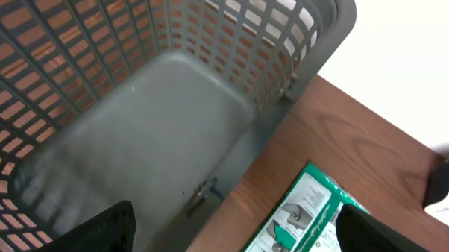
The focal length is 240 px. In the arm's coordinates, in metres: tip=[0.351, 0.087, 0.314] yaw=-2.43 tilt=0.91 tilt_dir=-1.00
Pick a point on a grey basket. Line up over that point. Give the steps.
Grey basket: at (200, 63)
Where the gripper would land: (199, 238)
Offset right in the picture ~ -0.026 m
Offset up in the picture ~ 0.327 m
Picture right, in the arm's axes = (cos(yaw), sin(yaw)) = (cos(-2.43), sin(-2.43)) = (-0.757, -0.653)
Picture up, in the arm's axes = (-sin(yaw), cos(yaw)) = (0.653, -0.757)
Move = offset right * picture right + offset up * picture up = -0.026 * (-0.757, -0.653) + 0.327 * (0.653, -0.757) = (0.233, -0.231) m
New position = tip + move = (0.351, 0.087) + (0.233, -0.231) = (0.584, -0.144) m
Length of the move = sqrt(0.233**2 + (-0.231)**2) = 0.328 m
Already lined up (within 0.02 m)? 0.328 >= 0.02, so no
